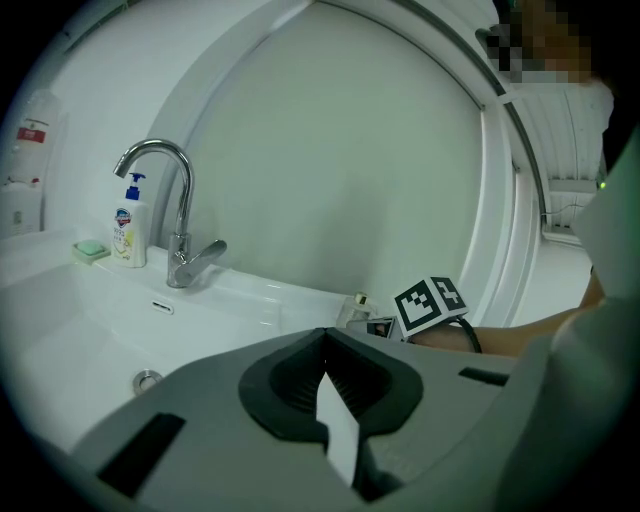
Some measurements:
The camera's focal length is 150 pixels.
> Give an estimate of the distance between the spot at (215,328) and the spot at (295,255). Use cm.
Approximately 32.1 cm.
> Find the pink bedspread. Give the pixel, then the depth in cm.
I don't see the pink bedspread anywhere in the frame.
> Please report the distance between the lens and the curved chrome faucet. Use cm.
Maybe 21.0 cm.
